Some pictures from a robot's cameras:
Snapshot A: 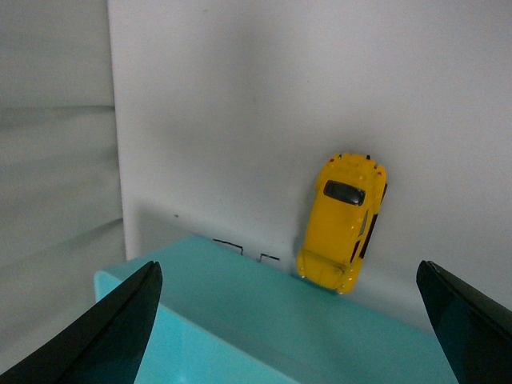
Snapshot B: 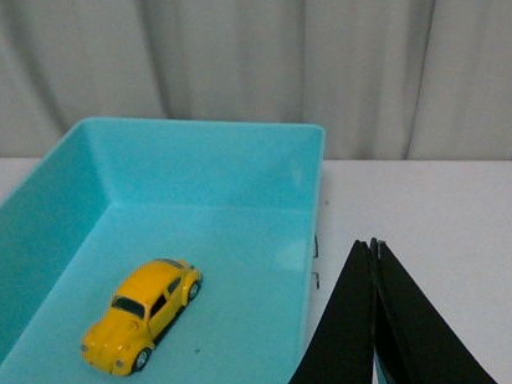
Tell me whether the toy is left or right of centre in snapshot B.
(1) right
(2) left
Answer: 2
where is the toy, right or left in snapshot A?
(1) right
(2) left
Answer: 1
